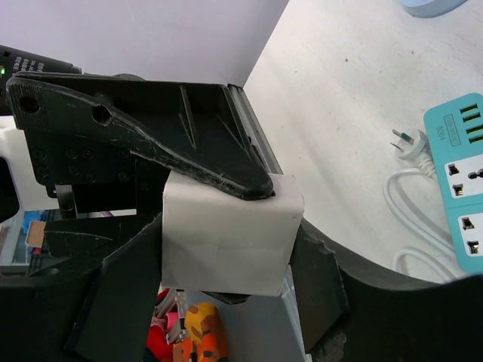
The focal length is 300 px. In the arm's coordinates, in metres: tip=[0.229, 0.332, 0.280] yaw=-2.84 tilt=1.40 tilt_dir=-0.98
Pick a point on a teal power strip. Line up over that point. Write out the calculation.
Teal power strip: at (453, 124)
Where the gripper would land: (471, 252)
Error right in the image ~ 0.028 m, ignoring height (the point only appears left of the landing spot because of the viewpoint)
Error up in the image ~ 0.111 m
Image right, in the arm's axes = (cos(yaw), sin(yaw)) = (cos(-2.84), sin(-2.84)) = (-0.955, -0.297)
Image up, in the arm's axes = (-sin(yaw), cos(yaw)) = (0.297, -0.955)
Move = error right * image right + error up * image up = 0.028 * (-0.955, -0.297) + 0.111 * (0.297, -0.955) = (0.006, -0.114) m
New position = tip + move = (0.229, 0.332) + (0.006, -0.114) = (0.235, 0.218) m
Distance to move = sqrt(0.006**2 + (-0.114)**2) = 0.114 m
Lined up to begin with (within 0.02 m)? 0.114 >= 0.02, so no
